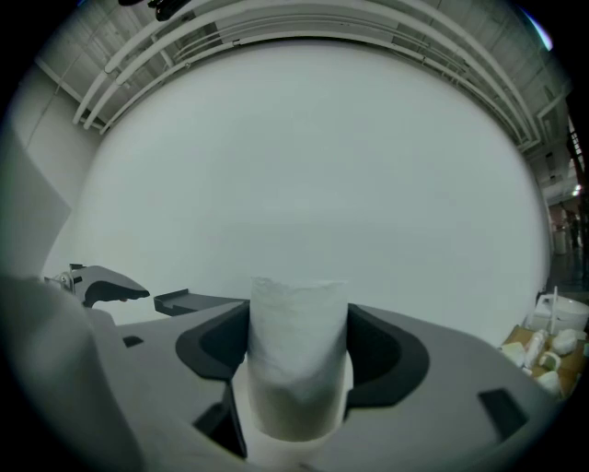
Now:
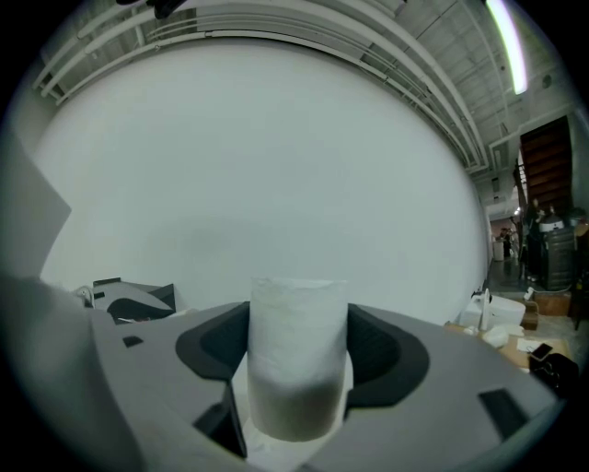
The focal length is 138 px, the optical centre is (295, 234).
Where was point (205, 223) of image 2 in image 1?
[301, 221]
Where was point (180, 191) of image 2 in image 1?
[263, 186]
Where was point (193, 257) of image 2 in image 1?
[289, 262]
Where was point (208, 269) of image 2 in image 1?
[308, 276]
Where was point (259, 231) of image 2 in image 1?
[366, 228]
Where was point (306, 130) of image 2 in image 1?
[381, 116]
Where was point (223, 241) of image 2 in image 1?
[325, 242]
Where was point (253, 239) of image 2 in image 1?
[360, 237]
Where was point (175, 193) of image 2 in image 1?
[256, 188]
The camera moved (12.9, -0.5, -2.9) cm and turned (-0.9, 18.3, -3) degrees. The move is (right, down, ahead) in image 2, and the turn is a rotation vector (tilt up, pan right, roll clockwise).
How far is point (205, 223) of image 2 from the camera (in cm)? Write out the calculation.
Same point in image 1: (301, 221)
Lens distortion: too large to triangulate
Estimated depth: about 27.2 cm
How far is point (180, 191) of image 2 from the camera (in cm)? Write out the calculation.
Same point in image 1: (263, 186)
Lens distortion: too large to triangulate
Estimated depth: about 26.3 cm
